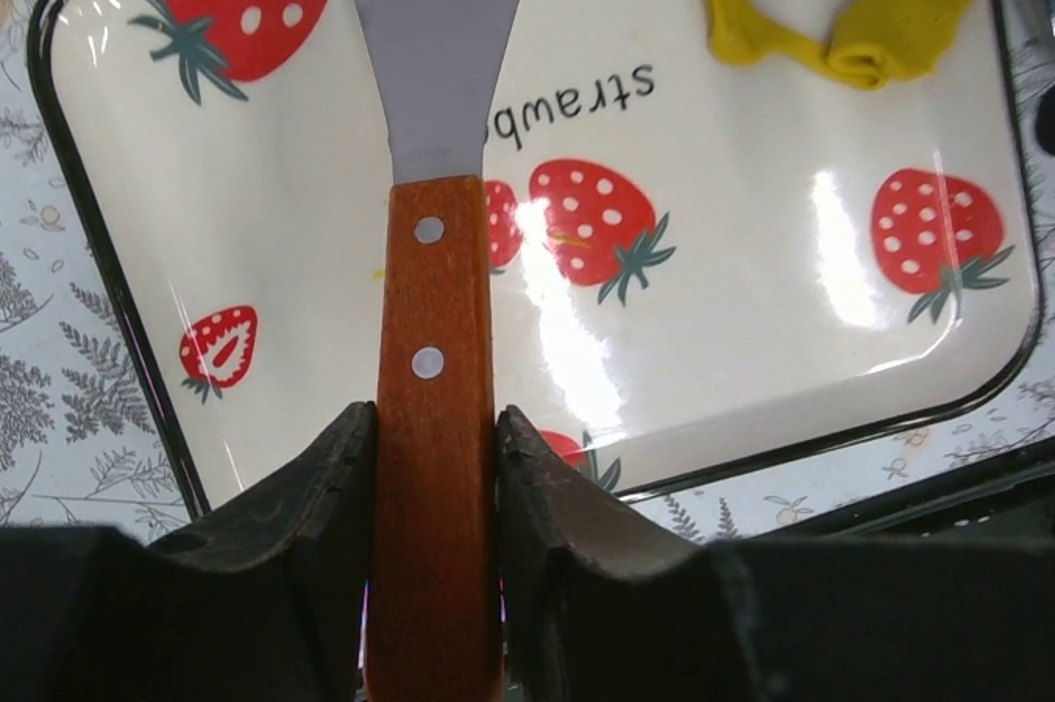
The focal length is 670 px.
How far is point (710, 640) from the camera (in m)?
0.04
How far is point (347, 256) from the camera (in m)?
0.28
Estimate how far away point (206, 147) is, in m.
0.27
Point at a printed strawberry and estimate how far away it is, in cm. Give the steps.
Location: (938, 230)
Edge pixels: (901, 171), (966, 288)
Size in pixels = sqrt((966 - 901)^2 + (288 - 171)^2) = 134 px
True size: about 5.6 cm
Distance = focal length * true size / size in pixels = 670 * 5.6 / 134 = 28.0 cm
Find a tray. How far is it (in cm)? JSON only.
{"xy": [731, 331], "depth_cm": 27.8}
